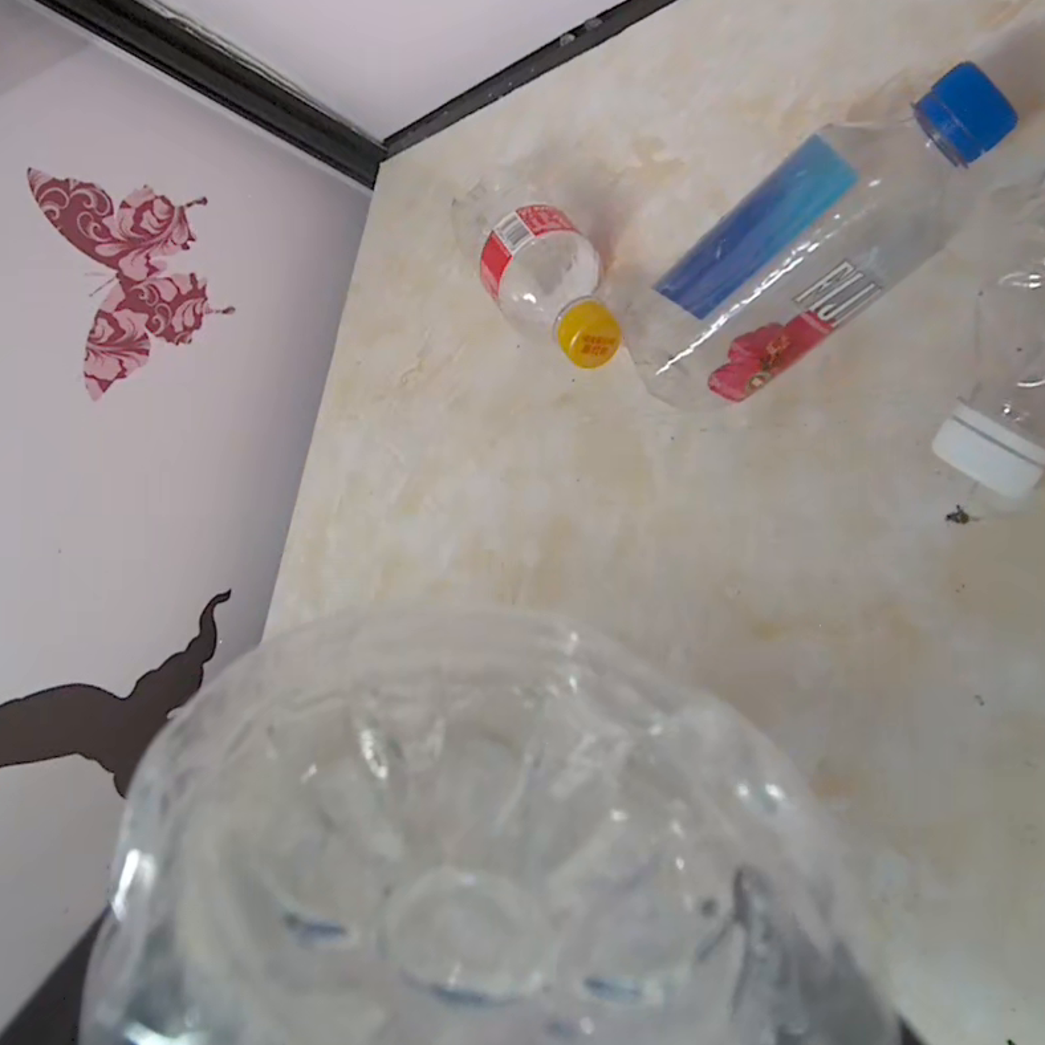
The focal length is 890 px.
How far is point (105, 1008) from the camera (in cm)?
7.7
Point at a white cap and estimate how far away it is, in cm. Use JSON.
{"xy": [983, 447], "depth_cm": 29.3}
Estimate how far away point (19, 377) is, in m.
0.695
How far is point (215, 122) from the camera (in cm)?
79.2
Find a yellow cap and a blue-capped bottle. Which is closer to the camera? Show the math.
Yellow cap: at (585, 332), depth ≈ 45.6 cm
Blue-capped bottle: at (869, 199), depth ≈ 38.3 cm
Depths: 38.3 < 45.6
Closer: blue-capped bottle
